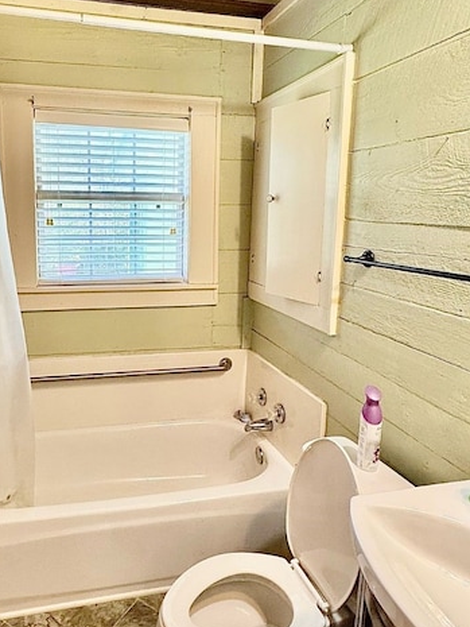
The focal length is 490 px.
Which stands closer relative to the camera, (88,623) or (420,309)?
(420,309)

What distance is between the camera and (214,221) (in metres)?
2.57

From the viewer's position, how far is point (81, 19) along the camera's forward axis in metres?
1.44

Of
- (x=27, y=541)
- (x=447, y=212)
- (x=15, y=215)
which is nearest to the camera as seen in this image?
(x=447, y=212)

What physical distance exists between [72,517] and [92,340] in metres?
0.93

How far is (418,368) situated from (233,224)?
4.56ft

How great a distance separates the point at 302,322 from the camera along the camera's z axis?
84.7 inches

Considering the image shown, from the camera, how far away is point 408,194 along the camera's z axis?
152cm

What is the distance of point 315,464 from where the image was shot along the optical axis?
1.62 meters

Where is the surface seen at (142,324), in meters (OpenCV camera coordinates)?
(-0.51, 0.05, 2.55)

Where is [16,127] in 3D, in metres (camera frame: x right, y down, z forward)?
(-1.04, -0.89, 2.14)

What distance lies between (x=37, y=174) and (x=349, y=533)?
197 cm

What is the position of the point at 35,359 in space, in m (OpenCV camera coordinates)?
(-1.02, 0.23, 2.37)

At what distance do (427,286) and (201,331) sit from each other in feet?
4.67

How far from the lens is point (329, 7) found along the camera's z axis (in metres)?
1.87

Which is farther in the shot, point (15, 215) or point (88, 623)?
point (15, 215)

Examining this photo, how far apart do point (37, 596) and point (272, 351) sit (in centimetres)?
144

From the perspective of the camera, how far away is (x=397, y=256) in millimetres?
1579

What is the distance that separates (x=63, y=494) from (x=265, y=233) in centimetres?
163

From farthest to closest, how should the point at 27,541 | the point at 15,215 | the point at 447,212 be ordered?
the point at 15,215 > the point at 27,541 > the point at 447,212

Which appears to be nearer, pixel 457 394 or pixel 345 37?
pixel 457 394

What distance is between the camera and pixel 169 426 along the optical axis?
103 inches

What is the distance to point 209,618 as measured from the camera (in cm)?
158
